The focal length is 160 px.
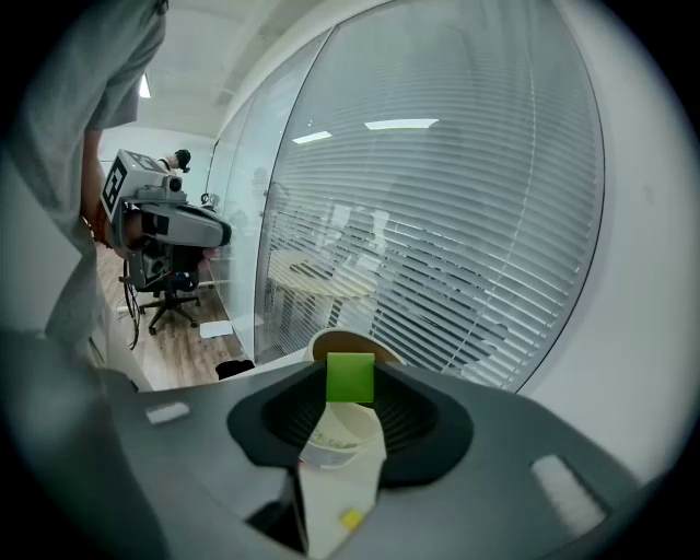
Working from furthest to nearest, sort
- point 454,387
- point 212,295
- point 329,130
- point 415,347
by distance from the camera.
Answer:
point 212,295, point 329,130, point 415,347, point 454,387

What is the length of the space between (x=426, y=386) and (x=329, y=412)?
0.148 metres

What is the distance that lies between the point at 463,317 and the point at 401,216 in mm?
276

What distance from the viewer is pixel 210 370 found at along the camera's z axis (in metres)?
0.869

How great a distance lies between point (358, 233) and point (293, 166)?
1.497 feet

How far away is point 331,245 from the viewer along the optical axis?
1.693 feet

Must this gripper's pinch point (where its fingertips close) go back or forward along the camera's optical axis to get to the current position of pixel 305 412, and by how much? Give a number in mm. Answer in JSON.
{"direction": "back", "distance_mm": 23}

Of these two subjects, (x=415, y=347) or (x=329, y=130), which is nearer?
(x=415, y=347)

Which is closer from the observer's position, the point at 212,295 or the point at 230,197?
the point at 230,197

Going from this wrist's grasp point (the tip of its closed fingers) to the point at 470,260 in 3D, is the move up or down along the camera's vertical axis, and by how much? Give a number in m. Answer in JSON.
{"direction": "up", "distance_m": 0.094}

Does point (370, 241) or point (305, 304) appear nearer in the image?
point (370, 241)

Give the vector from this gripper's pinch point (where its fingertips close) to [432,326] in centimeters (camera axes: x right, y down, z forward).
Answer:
(19.6, 5.7, 25.5)

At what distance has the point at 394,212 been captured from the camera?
388mm

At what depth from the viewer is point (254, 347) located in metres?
0.983

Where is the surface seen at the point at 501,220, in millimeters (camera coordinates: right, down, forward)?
(300, -121, 256)

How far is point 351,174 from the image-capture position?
1.443 ft

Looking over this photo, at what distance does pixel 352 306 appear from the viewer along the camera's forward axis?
1.613 ft

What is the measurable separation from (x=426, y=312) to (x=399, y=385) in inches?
12.89

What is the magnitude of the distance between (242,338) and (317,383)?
1.424 m

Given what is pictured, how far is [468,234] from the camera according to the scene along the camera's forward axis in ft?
0.984

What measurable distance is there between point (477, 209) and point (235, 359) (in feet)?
5.199

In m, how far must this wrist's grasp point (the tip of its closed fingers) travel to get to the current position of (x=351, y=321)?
0.397

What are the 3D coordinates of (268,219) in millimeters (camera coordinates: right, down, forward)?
(-414, -300, 735)

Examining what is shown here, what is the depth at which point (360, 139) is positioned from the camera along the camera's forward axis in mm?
404

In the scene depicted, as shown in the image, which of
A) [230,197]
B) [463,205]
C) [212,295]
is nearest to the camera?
[463,205]

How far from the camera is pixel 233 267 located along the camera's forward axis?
42.49 inches

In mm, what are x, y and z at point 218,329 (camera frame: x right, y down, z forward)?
(-1201, 442, 1204)
